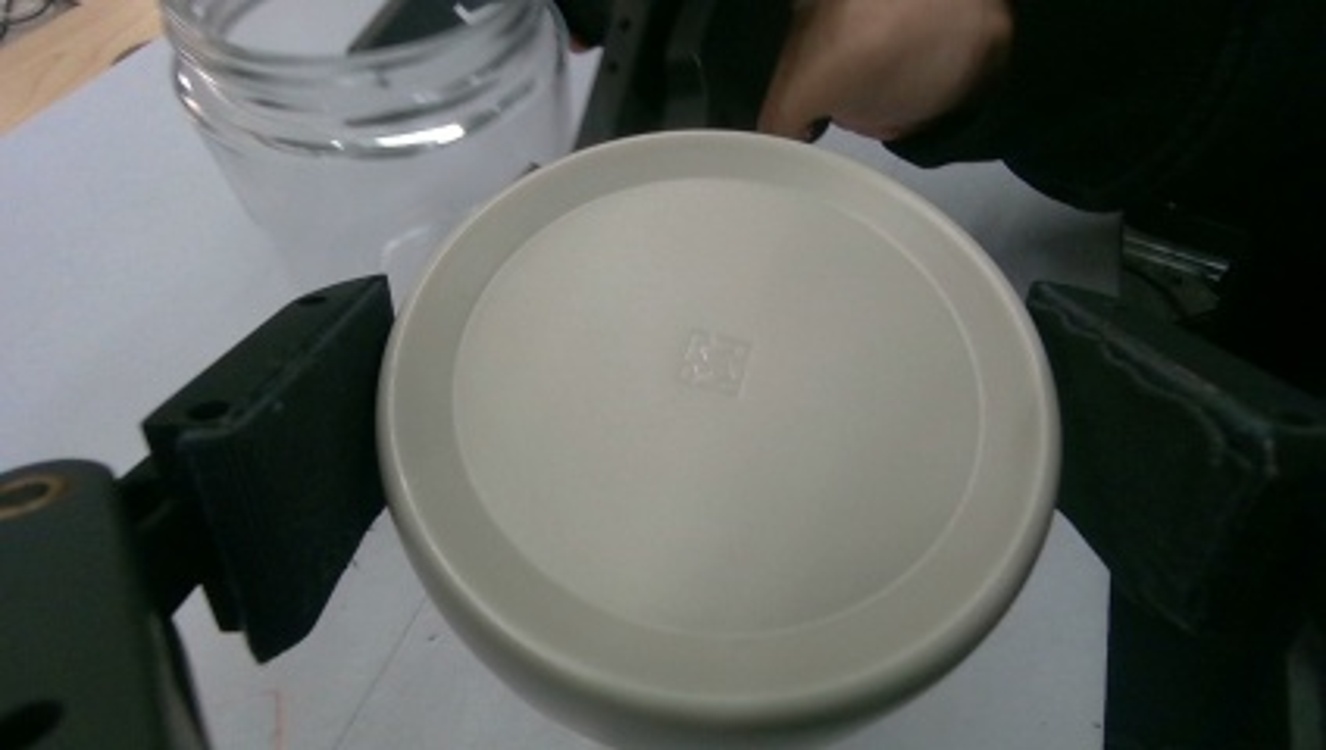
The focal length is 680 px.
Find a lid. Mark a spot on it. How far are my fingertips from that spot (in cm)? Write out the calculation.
Where the fingertips would meet: pixel (693, 346), depth ≈ 10.8 cm
Lid: pixel (717, 423), depth ≈ 7.9 cm
Ahead = object depth - fingertip depth = 7.9 - 10.8 = -2.9 cm
Right of the fingertips ≈ 0.2 cm
Down from the fingertips ≈ 1.0 cm
Distance = √(ahead² + right² + down²) = √((-2.9)² + 0.2² + 1.0²) = 3.1 cm
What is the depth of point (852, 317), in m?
0.086
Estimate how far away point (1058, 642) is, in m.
0.212
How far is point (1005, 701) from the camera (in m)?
0.202
